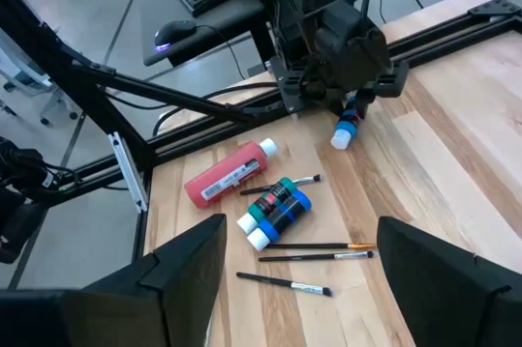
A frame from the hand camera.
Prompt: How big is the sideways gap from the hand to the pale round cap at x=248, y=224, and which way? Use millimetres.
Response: 46 millimetres left

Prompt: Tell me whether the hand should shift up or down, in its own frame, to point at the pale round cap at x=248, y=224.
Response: down

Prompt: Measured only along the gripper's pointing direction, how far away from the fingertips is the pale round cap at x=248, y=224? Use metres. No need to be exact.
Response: ~0.30 metres

